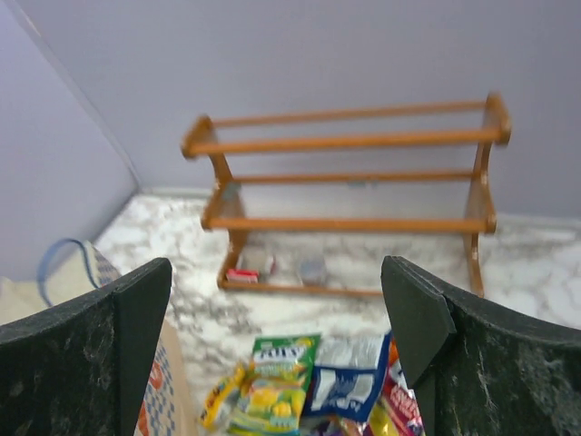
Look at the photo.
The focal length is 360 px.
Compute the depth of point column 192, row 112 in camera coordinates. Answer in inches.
Roughly 32.1 inches.
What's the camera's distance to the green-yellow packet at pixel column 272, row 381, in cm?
Roughly 54.3 centimeters.
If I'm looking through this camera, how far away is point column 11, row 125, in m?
Roughly 0.760 meters.
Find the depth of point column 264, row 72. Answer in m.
Roughly 0.686 meters.
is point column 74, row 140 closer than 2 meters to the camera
Yes.
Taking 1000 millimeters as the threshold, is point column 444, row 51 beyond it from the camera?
No.
